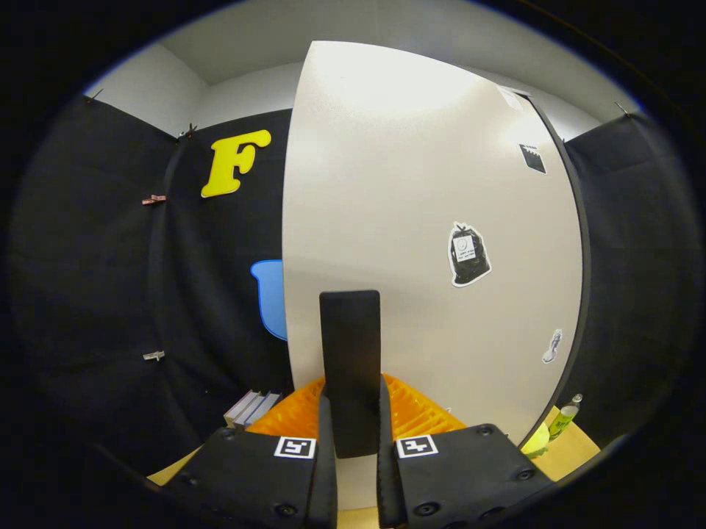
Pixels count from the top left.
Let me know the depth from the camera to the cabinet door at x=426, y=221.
18.8 centimeters
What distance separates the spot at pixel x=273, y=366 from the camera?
73.4 centimeters
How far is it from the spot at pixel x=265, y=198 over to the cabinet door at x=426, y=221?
73.1 centimeters
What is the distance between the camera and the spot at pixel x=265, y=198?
77.8 centimeters
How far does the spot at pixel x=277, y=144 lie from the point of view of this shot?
78.8 centimeters
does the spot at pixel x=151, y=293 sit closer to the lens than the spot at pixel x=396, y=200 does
no
